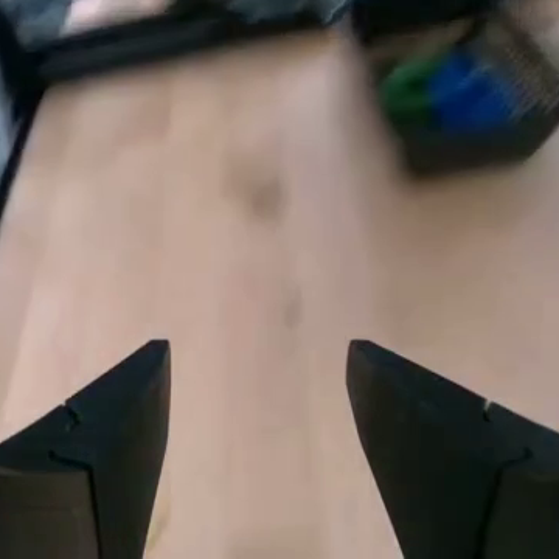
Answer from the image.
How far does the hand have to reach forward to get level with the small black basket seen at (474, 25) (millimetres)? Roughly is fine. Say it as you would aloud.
Three hundred thirty millimetres.
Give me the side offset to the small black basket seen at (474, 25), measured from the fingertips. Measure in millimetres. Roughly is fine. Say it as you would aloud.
Right by one hundred eighty-four millimetres.
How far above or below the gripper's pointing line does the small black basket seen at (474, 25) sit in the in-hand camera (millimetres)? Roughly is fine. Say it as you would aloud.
Up by one hundred one millimetres.
